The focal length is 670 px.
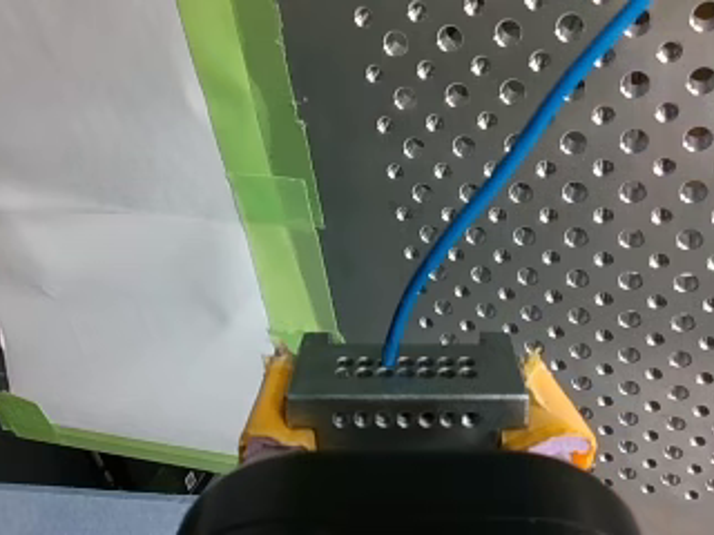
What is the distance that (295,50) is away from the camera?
258 millimetres

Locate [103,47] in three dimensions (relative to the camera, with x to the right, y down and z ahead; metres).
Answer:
(-0.108, -0.094, 0.297)

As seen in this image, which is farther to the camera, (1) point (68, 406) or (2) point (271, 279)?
(1) point (68, 406)

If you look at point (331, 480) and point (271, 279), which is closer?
point (331, 480)

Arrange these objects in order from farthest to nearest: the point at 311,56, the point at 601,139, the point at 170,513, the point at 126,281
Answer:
1. the point at 170,513
2. the point at 126,281
3. the point at 311,56
4. the point at 601,139

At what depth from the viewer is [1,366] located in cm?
51.6

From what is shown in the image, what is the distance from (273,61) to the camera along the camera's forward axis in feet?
0.867

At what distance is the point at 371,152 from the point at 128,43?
0.370 feet

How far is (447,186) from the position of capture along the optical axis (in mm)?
268

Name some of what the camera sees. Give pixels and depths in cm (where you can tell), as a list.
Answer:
- white sheet (61, 201): 37.4 cm
- blue cable (509, 168)

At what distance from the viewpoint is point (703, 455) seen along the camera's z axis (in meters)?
0.305

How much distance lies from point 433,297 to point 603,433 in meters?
0.110

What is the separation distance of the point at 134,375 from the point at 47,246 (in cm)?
9.9

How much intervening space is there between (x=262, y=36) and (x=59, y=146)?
145 mm

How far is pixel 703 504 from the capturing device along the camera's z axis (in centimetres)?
32.5

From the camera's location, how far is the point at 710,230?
0.785ft

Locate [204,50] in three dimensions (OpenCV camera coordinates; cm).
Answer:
(-6.0, -8.6, 27.3)

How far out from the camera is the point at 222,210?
0.325m
